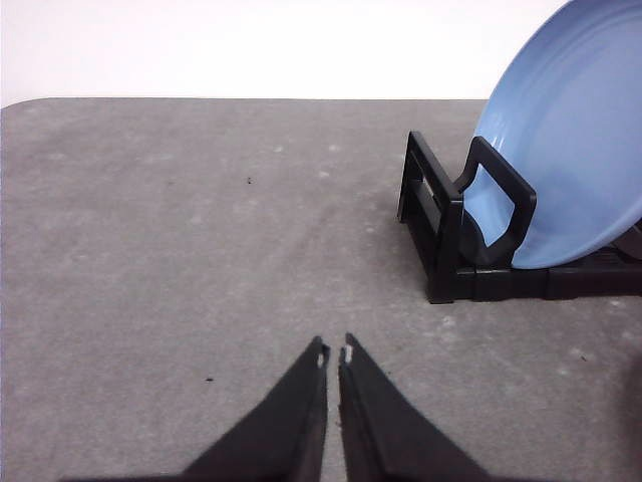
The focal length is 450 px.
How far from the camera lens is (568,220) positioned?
1.023 ft

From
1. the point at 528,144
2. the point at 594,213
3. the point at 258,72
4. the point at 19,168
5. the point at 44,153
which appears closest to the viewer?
the point at 594,213

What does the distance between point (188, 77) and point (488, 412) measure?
622 millimetres

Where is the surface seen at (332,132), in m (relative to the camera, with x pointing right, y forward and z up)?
(-0.002, 0.589, 0.140)

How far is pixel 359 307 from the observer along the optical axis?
0.307m

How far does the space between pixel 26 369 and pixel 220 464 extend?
0.244 metres

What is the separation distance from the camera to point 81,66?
658 millimetres

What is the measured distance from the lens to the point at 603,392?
25.4 cm

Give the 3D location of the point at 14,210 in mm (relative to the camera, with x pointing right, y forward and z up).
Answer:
(-280, 401, 26)

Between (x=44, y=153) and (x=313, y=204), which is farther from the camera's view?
(x=44, y=153)

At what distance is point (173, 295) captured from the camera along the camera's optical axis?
1.020 ft

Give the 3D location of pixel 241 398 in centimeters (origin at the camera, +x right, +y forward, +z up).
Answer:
(-4.9, 24.3, -8.4)

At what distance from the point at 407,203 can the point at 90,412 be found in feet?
0.894

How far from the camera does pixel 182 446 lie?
21.9 cm

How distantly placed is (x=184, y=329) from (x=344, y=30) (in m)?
0.526

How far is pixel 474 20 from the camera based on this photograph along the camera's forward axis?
660 mm

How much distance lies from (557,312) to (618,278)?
53 mm

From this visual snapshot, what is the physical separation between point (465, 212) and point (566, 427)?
7.05 inches

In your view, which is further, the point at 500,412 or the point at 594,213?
the point at 594,213

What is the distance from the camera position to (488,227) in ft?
1.157

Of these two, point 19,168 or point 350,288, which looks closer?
point 350,288

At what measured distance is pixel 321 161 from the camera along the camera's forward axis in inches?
20.05

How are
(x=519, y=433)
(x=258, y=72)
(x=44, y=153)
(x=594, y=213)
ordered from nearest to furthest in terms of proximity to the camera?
(x=519, y=433) < (x=594, y=213) < (x=44, y=153) < (x=258, y=72)
